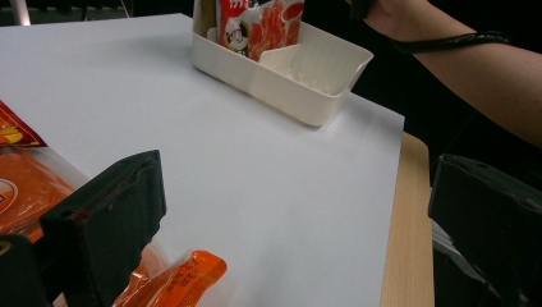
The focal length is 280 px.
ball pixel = no ball visible
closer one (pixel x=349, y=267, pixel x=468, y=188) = pixel x=468, y=188
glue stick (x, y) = no glue stick in this image
